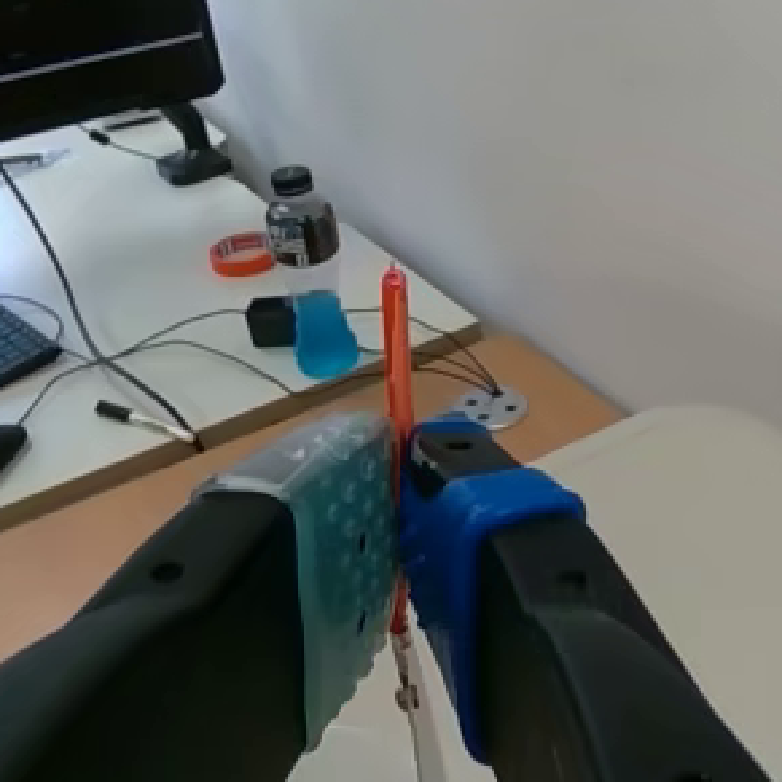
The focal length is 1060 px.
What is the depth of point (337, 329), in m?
1.14
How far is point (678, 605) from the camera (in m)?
0.56
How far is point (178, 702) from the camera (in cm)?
8.3
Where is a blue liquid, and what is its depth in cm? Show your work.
Position in the image: (329, 350)
Edge pixels: (324, 293), (328, 376)
Span in pixels = √((328 − 324)² + (376 − 293)²) = 83 px
Physical span ≈ 9.0 cm
Distance from the camera = focal length × physical span / span in pixels = 1060 × 9.0 / 83 = 114.9 cm
